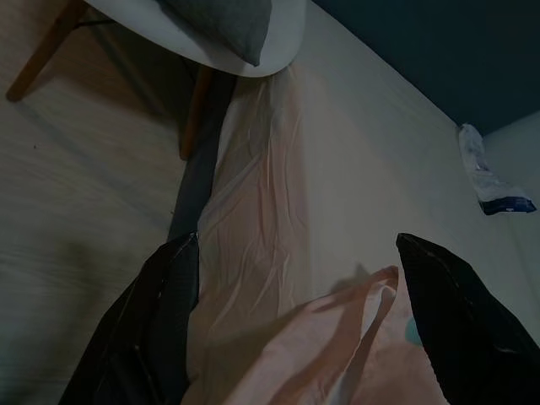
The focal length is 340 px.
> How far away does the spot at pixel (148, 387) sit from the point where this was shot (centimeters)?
About 7.3cm from the camera.
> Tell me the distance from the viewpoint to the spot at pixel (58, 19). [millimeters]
It's about 567mm away.
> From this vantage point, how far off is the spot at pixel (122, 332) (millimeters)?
Maybe 70mm.
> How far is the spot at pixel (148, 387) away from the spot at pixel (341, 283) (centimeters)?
~37.4cm
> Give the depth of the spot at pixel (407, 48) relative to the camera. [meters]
About 0.888m from the camera.
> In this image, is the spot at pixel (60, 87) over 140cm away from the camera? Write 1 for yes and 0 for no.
0
